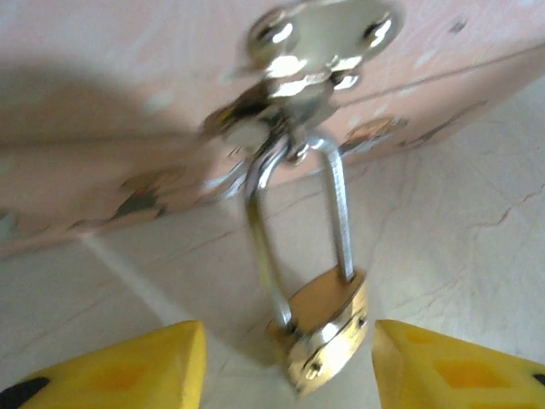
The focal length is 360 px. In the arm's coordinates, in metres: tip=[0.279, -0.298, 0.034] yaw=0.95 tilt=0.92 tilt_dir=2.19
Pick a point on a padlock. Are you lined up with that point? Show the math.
Padlock: at (316, 331)
Spot straight below the gripper: (289, 340)
Gap right in the image ≈ 0.003 m
Gap up in the image ≈ 0.002 m
Image right, in the arm's axes = (cos(yaw), sin(yaw)) = (cos(0.95), sin(0.95)) = (0.582, 0.813)
Image up, in the arm's axes = (-sin(yaw), cos(yaw)) = (-0.813, 0.582)
Move = gap right × image right + gap up × image up = 0.003 × (0.582, 0.813) + 0.002 × (-0.813, 0.582) = (0.000, 0.004) m
Target = tip + move = (0.279, -0.298) + (0.000, 0.004) = (0.279, -0.294) m
Distance to move = √(0.000² + 0.004²) = 0.004 m
Lined up (within 0.02 m)? 0.004 < 0.02, so yes
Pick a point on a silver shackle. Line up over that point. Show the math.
Silver shackle: at (277, 147)
Spot straight below the gripper: (289, 340)
Gap right in the image ≈ -0.019 m
Gap up in the image ≈ 0.031 m
Image right, in the arm's axes = (cos(yaw), sin(yaw)) = (cos(0.95), sin(0.95)) = (0.582, 0.813)
Image up, in the arm's axes = (-sin(yaw), cos(yaw)) = (-0.813, 0.582)
Move = gap right × image right + gap up × image up = -0.019 × (0.582, 0.813) + 0.031 × (-0.813, 0.582) = (-0.036, 0.003) m
Target = tip + move = (0.279, -0.298) + (-0.036, 0.003) = (0.243, -0.295) m
Distance to move = √((-0.036)² + 0.003²) = 0.036 m
Lined up before moving (within 0.02 m)? 0.036 ≥ 0.02, so no
